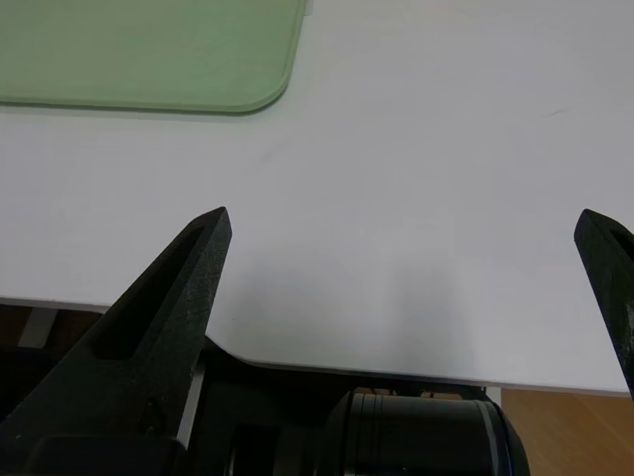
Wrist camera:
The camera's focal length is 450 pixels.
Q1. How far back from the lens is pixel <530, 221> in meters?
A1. 0.265 m.

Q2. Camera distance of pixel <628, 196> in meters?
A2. 0.264 m.

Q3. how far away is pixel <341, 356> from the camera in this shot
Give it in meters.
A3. 0.244 m.

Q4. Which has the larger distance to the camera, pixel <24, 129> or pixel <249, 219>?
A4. Pixel <24, 129>.

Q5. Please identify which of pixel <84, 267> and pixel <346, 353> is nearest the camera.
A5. Pixel <346, 353>.

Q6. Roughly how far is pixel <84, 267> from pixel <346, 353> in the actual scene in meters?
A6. 0.169 m.

